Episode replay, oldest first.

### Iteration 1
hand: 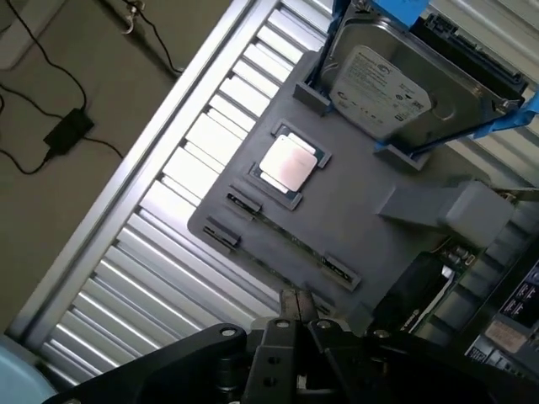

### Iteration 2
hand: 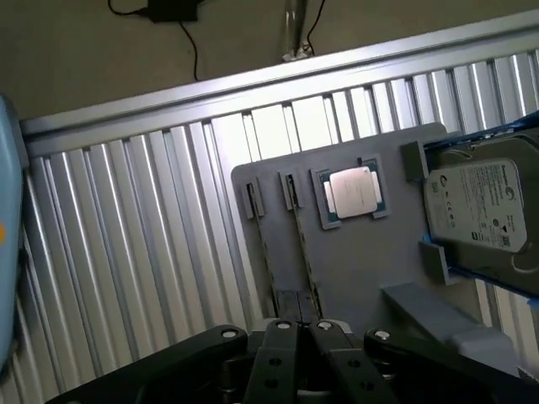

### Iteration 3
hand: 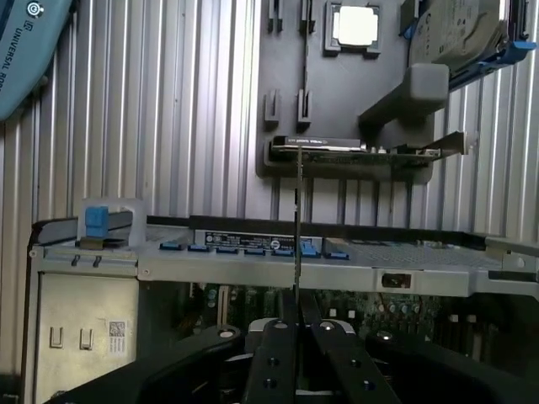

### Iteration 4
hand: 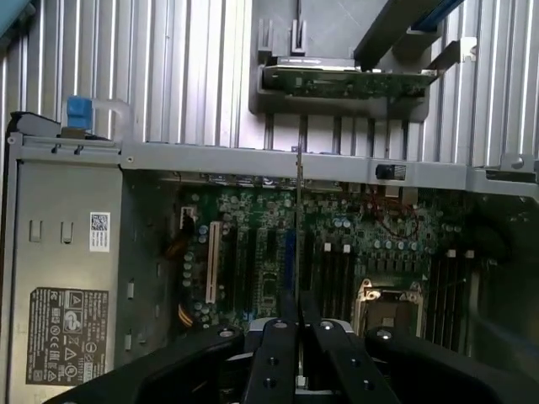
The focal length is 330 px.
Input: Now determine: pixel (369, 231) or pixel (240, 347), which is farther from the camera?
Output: Pixel (369, 231)
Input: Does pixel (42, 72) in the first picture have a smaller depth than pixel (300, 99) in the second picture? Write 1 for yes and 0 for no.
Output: 0
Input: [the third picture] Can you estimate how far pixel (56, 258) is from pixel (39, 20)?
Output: Around 27.3 centimeters
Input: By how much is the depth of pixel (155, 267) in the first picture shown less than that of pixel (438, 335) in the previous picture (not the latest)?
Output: 5.0 centimeters
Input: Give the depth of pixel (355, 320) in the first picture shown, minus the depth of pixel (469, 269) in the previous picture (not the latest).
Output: 6.6 centimeters
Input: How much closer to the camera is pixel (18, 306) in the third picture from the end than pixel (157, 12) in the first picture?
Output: 81.5 centimeters
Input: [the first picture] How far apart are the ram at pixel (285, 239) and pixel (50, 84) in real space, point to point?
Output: Around 125.0 centimeters
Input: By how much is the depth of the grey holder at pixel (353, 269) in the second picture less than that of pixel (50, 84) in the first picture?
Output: 85.0 centimeters
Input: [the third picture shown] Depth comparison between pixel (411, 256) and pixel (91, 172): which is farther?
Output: Pixel (91, 172)
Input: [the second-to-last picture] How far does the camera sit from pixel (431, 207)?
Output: Around 39.4 centimeters
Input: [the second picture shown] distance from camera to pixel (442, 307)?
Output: Around 24.1 centimeters
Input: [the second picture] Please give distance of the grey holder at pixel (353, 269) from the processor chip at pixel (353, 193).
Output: Around 7.4 centimeters
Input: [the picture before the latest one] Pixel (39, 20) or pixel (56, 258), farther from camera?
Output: Pixel (39, 20)
